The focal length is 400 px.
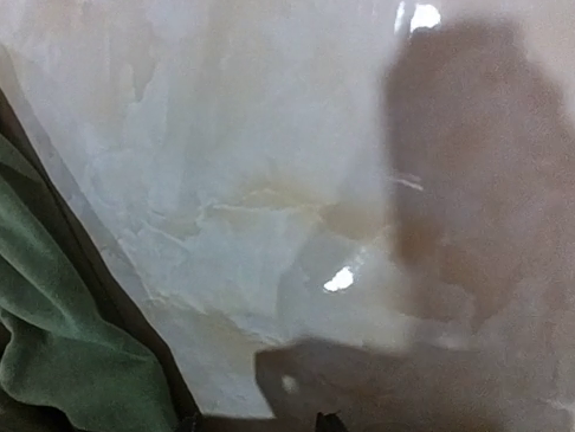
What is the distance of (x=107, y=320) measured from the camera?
0.446 ft

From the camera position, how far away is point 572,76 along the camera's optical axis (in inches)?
2.62

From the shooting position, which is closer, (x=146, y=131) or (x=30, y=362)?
(x=146, y=131)

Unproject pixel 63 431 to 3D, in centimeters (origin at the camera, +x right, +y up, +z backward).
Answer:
(-9.6, -9.4, -14.0)

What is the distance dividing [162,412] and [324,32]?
0.135 m

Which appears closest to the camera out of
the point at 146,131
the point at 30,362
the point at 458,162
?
the point at 458,162

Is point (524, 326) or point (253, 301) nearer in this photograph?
point (524, 326)

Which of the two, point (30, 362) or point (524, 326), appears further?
point (30, 362)

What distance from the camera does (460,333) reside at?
9.4 cm

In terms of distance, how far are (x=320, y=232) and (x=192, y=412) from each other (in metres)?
0.100

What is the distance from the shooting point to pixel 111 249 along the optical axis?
0.133 meters

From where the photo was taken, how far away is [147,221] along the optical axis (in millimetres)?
122

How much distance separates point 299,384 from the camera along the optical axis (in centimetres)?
12.0

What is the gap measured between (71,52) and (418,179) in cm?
11.3

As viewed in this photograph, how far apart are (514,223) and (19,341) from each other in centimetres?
17.4

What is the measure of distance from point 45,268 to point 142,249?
3.7 centimetres

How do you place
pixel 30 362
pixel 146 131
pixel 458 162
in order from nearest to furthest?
pixel 458 162 < pixel 146 131 < pixel 30 362

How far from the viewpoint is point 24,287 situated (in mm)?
128

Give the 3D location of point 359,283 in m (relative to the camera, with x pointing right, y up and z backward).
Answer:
(0.018, -0.017, -0.101)

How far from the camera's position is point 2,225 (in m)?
0.120

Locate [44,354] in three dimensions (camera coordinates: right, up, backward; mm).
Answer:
(-97, -56, -135)

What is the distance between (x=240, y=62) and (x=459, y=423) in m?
0.117

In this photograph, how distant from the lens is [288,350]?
11.7 cm
